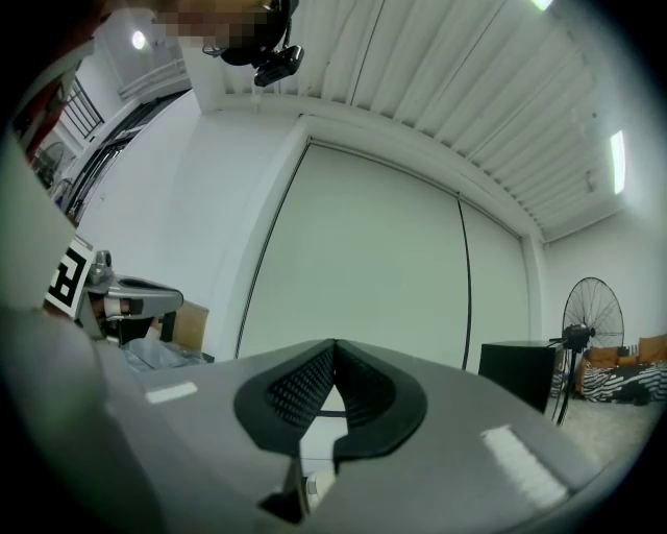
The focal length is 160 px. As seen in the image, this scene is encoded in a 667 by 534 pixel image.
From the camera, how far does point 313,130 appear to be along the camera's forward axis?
117.9cm

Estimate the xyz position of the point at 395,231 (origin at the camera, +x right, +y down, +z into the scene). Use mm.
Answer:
(462, -254, 1142)

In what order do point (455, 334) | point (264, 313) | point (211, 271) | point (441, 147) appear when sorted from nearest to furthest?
point (211, 271) < point (264, 313) < point (455, 334) < point (441, 147)

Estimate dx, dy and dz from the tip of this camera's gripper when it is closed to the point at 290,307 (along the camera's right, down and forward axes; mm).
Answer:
(-255, 199, 783)

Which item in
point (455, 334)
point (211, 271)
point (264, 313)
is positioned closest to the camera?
point (211, 271)

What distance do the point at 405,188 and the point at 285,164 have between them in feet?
3.442

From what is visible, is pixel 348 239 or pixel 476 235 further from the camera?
pixel 476 235

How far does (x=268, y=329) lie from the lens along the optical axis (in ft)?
2.744

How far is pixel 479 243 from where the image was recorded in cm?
130.0

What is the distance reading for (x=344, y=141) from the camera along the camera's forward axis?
1.244 m

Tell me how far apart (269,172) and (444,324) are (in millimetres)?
1633

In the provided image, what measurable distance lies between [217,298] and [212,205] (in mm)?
557

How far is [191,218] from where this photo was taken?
729 millimetres

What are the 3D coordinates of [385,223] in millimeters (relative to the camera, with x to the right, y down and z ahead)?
(381, -308, 1142)

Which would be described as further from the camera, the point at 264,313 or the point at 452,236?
the point at 452,236

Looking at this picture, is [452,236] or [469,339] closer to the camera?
[469,339]

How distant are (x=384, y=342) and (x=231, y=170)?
150.8 cm

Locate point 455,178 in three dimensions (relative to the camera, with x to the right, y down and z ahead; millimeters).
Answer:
(1264, -893, 1283)

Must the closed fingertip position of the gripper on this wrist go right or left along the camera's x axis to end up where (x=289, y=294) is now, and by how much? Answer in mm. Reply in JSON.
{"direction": "left", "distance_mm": 264}

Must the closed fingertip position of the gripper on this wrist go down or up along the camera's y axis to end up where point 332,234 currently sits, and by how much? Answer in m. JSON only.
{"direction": "up", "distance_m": 0.257}

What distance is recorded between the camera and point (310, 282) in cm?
94.6

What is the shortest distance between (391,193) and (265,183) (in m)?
0.991

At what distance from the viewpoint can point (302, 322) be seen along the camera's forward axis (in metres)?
0.878

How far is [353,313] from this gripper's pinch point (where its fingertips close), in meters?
0.878

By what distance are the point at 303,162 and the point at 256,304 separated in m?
1.164

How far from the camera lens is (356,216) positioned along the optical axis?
1.118 m

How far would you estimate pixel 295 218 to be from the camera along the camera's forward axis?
3.409ft
